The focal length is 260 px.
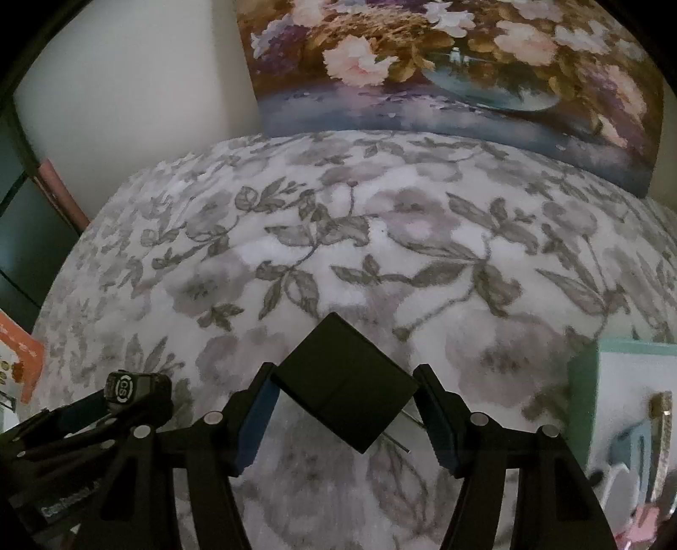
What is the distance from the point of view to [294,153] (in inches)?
10.56

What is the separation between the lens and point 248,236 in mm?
202

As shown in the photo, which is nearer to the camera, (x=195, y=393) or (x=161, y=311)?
(x=195, y=393)

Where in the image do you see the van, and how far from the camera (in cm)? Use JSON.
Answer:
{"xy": [127, 386], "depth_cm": 10.5}

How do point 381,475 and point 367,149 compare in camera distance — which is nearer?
point 381,475

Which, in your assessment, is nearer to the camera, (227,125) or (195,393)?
(195,393)

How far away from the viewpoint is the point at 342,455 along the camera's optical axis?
0.110 m

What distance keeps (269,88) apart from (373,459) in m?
0.402

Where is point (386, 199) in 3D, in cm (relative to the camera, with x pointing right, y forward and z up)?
(3.4, 19.5, 7.8)

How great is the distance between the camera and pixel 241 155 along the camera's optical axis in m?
0.302

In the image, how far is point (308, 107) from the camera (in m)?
0.268

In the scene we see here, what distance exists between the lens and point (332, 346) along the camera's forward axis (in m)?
0.106

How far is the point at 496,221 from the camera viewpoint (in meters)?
0.166

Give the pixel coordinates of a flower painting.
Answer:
[444, 68]

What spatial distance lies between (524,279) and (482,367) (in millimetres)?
68

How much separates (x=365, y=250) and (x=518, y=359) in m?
0.117

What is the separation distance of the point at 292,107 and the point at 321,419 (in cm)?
35.4

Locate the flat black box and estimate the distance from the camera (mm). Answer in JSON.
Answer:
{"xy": [349, 387], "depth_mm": 98}

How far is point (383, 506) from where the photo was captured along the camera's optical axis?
3.67 inches

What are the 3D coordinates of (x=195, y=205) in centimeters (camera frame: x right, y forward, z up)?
(-17.2, 25.5, 10.8)

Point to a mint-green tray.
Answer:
[586, 398]
